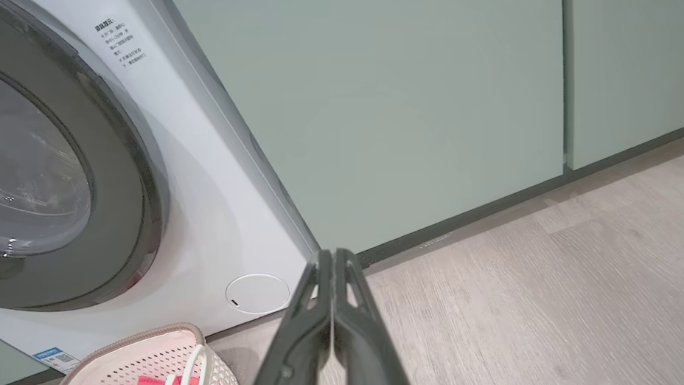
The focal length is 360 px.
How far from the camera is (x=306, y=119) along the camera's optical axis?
494mm

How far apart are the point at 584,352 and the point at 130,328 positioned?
2.493ft

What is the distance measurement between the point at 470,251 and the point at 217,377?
0.491m

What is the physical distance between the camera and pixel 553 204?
0.685 metres

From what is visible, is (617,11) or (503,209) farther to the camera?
(503,209)

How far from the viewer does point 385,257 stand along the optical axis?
28.03 inches

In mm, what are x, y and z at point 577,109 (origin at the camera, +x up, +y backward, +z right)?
(121, -549, 347)

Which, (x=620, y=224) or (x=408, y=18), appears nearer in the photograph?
(x=408, y=18)

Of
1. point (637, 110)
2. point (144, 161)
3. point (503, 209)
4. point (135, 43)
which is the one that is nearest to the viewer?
point (135, 43)

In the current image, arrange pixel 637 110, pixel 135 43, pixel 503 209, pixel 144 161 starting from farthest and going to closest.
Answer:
1. pixel 503 209
2. pixel 637 110
3. pixel 144 161
4. pixel 135 43

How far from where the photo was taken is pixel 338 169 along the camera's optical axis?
1.776 feet

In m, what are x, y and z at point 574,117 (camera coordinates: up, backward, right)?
(0.111, -0.556, 0.347)

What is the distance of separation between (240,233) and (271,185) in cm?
9.4

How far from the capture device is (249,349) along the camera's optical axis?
67.6 centimetres

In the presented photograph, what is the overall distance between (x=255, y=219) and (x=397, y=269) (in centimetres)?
30.4

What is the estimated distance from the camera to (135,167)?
43.7 cm

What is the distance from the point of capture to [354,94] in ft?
1.591

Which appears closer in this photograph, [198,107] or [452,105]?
[198,107]

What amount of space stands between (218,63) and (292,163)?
0.523 ft

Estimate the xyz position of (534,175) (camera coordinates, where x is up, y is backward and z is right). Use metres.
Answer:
(0.026, -0.604, 0.315)

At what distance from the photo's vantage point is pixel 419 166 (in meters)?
0.559

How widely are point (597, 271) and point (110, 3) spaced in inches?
28.54

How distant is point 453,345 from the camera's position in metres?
0.536
